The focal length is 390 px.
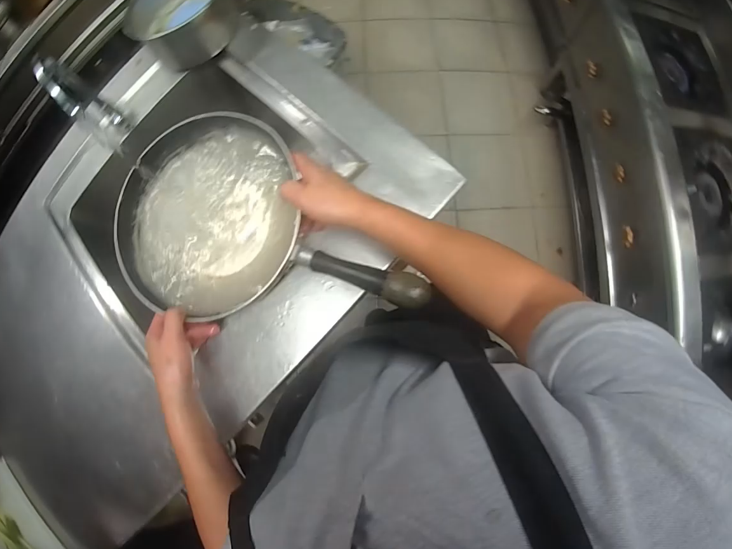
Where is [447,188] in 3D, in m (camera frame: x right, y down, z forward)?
(0.116, -0.122, 0.542)

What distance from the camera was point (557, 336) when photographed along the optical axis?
24.2cm

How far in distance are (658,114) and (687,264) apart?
0.347m

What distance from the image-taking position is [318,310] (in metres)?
0.530

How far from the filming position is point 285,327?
1.740 feet

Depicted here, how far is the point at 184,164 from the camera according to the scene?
537mm

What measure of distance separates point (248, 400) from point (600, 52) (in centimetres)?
113.6

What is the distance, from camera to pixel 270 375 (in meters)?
0.525

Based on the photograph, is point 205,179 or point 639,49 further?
point 639,49

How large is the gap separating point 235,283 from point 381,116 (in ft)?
1.066

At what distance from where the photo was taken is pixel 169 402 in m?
0.398

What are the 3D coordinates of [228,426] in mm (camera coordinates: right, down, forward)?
(-202, 227, 523)

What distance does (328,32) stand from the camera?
974 millimetres

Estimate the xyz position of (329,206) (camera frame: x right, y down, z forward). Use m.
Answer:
(-0.041, -0.076, 0.435)

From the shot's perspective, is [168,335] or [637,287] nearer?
[168,335]

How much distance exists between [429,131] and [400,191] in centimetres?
101.9

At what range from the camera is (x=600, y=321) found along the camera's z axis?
233 millimetres

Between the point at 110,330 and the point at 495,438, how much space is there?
1.982 feet

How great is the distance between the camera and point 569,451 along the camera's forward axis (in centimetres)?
15.2

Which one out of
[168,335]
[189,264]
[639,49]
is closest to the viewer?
[168,335]

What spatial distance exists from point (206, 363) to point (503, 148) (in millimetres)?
1325

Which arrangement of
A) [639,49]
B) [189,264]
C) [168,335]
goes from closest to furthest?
[168,335] < [189,264] < [639,49]

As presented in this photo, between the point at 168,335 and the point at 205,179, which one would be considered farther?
the point at 205,179
